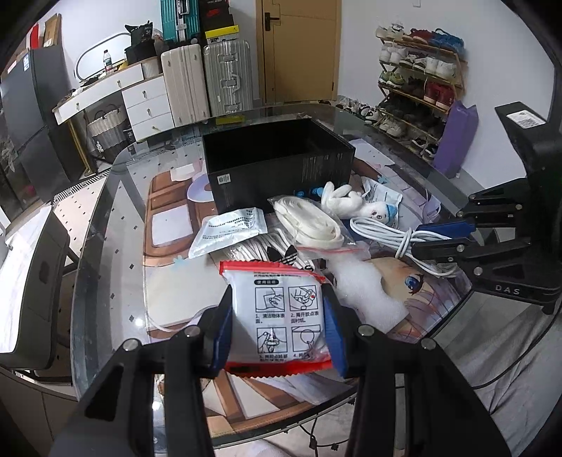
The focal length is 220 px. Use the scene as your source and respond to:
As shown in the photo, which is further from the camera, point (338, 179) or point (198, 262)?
point (338, 179)

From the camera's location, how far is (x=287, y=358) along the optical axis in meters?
0.090

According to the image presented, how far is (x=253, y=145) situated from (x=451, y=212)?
342 mm

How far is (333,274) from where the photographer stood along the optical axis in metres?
0.188

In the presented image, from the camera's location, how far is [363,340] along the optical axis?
0.069 metres

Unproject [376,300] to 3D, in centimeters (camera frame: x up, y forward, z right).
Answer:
(-5.5, 16.0, 8.0)

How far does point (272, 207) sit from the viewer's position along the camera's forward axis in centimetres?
25.7

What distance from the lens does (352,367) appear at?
0.201ft

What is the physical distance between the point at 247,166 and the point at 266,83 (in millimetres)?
2151

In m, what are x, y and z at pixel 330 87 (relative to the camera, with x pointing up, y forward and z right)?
(1.695, 2.030, 0.590)

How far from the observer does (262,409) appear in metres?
0.125

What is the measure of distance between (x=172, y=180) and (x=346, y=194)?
27.4 centimetres

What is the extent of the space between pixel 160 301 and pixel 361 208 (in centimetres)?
23.9

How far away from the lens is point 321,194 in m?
0.257

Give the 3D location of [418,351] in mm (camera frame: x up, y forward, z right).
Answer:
(-45, 60, 53)

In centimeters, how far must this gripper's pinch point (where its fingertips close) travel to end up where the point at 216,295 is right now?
8.9

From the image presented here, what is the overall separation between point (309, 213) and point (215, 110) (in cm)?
160.0

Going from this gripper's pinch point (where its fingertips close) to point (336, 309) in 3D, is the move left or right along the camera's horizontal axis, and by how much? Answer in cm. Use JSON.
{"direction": "right", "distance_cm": 2.6}

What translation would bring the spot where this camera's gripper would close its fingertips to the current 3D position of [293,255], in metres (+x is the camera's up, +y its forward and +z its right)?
(0.016, 0.064, 0.012)

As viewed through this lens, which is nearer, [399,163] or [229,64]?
[399,163]

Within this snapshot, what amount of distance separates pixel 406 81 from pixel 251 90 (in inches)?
47.48

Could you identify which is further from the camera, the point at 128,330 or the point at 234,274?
the point at 128,330

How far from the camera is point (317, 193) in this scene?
0.266 m

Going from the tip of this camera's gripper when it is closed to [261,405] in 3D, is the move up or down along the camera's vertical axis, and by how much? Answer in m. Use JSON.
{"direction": "down", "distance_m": 0.097}

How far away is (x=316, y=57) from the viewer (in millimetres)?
1706

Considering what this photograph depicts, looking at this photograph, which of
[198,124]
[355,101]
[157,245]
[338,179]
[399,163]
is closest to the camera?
[157,245]

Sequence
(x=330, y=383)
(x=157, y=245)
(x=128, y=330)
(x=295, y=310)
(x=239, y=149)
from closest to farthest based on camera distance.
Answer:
(x=295, y=310)
(x=330, y=383)
(x=128, y=330)
(x=157, y=245)
(x=239, y=149)
